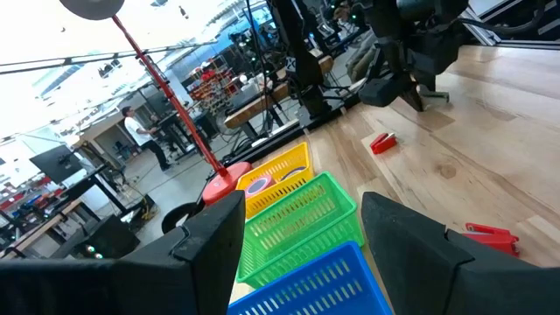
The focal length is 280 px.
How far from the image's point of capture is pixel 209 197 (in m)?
0.717

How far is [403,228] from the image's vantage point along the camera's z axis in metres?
0.077

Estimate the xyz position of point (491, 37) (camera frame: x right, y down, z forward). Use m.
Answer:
(0.450, -0.265, 0.603)

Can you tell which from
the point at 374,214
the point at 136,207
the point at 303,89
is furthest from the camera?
the point at 136,207

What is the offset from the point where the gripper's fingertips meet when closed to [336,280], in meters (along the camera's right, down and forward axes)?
(0.042, 0.097, 0.162)

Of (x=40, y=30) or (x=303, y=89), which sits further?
(x=40, y=30)

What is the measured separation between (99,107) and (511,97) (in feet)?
16.880

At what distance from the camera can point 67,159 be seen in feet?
11.133

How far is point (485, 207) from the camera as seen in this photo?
0.900 ft

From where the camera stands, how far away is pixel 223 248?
0.075m

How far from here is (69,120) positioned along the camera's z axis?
412.2 centimetres

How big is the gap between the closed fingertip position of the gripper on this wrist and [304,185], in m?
0.292

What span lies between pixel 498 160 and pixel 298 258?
25.0 cm

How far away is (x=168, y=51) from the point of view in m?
4.317

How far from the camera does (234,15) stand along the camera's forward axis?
4.422 meters

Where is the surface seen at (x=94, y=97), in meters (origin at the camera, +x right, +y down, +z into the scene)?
(-2.895, -0.962, 4.313)

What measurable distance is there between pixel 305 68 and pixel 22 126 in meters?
4.590

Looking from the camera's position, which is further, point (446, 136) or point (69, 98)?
point (69, 98)

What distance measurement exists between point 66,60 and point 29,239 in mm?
2617

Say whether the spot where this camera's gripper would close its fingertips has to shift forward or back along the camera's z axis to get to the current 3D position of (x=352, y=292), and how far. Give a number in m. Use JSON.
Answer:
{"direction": "forward", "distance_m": 0.163}

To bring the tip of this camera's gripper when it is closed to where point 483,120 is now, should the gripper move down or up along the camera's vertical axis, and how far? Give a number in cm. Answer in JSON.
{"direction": "up", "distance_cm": 7.5}

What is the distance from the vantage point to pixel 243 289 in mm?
384

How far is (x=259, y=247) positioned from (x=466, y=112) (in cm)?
37.6

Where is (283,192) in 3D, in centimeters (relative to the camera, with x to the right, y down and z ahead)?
(0.1, 5.3, 47.6)

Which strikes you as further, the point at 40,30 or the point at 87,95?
the point at 87,95

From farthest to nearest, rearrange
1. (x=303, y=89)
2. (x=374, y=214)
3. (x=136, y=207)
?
(x=136, y=207), (x=303, y=89), (x=374, y=214)

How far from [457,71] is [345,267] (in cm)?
52.5
